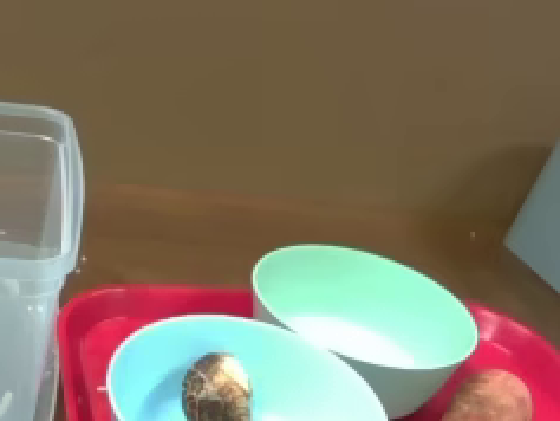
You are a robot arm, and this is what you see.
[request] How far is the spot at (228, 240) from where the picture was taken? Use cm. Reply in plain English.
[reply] The camera is separated from the spot at (228, 240) by 56.1 cm.
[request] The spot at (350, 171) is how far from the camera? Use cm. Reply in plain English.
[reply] From the lens, the spot at (350, 171) is about 66.4 cm away.
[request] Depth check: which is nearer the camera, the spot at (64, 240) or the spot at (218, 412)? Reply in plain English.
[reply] Of the spot at (64, 240) and the spot at (218, 412), the one in front from the camera's view is the spot at (64, 240).
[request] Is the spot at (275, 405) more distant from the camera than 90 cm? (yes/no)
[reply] no
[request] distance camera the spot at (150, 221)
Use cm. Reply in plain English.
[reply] The spot at (150, 221) is at a depth of 55.9 cm.
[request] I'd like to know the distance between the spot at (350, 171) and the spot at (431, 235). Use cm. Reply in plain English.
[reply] The distance from the spot at (350, 171) to the spot at (431, 235) is 8.2 cm.
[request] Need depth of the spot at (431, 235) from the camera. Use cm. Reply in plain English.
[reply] The estimated depth of the spot at (431, 235) from the camera is 65.5 cm.
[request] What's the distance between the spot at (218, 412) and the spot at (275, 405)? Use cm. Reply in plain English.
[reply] Taking depth into account, the spot at (218, 412) and the spot at (275, 405) are 3.4 cm apart.
